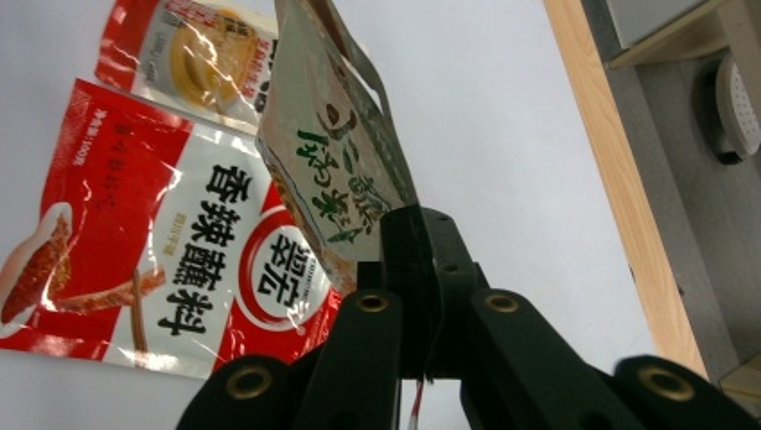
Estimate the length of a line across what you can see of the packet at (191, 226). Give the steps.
Physical size ≈ 15.3 cm
Edges: (142, 366), (224, 133)
Apparent size = sqrt((224 - 142)^2 + (366 - 133)^2) = 247 px
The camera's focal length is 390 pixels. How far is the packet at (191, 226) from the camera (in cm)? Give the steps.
Depth = focal length * physical size / apparent size = 390 * 15.3 / 247 = 24.2 cm
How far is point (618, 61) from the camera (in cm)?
135.0
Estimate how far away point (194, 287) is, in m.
0.239
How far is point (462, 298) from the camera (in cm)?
7.6
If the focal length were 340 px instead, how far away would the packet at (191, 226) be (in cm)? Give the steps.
Depth = focal length * physical size / apparent size = 340 * 15.3 / 247 = 21.1 cm
